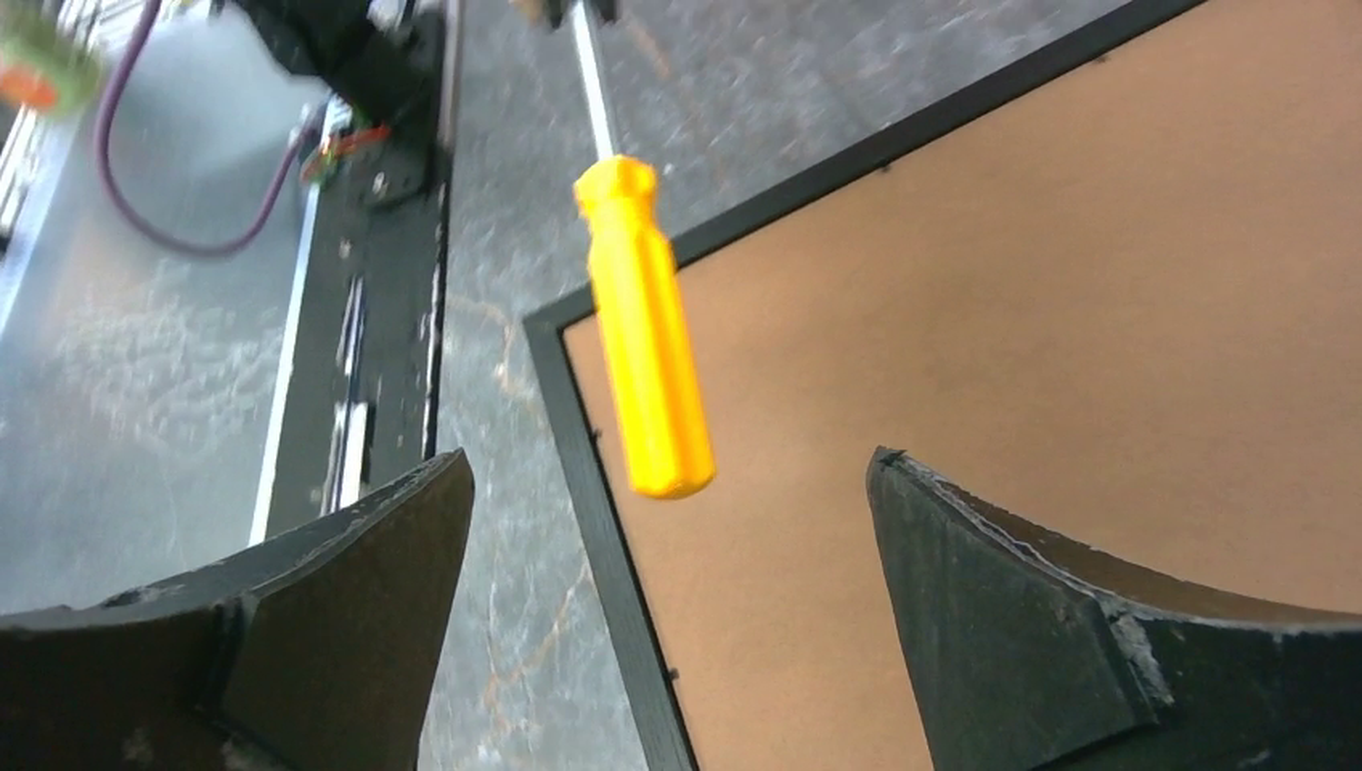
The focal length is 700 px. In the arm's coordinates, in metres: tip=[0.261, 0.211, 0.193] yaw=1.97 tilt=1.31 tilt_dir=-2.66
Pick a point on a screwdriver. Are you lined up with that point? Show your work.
Screwdriver: pixel (632, 264)
Where the gripper would land, going straight down: (670, 465)
Error right in the picture ≈ 0.002 m
Error up in the picture ≈ 0.031 m
Picture right, in the arm's axes = (cos(yaw), sin(yaw)) = (cos(1.97), sin(1.97)) = (-0.389, 0.921)
Picture up, in the arm's axes = (-sin(yaw), cos(yaw)) = (-0.921, -0.389)
Move = error right × picture right + error up × picture up = 0.002 × (-0.389, 0.921) + 0.031 × (-0.921, -0.389) = (-0.029, -0.010) m
Target = tip + move = (0.261, 0.211) + (-0.029, -0.010) = (0.232, 0.201) m
Length of the move = √((-0.029)² + (-0.010)²) = 0.031 m
Lined up (within 0.02 m)? 0.031 ≥ 0.02, so no
